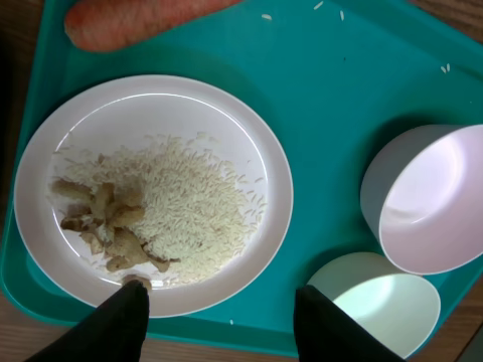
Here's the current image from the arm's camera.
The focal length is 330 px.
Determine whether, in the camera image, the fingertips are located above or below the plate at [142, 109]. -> below
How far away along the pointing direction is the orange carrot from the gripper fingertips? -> about 0.115m
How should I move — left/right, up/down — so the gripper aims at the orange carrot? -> left: 0.058m and up: 0.071m
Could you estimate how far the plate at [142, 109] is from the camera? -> about 0.210m
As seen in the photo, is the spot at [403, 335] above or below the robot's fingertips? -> below
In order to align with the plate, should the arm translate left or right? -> left
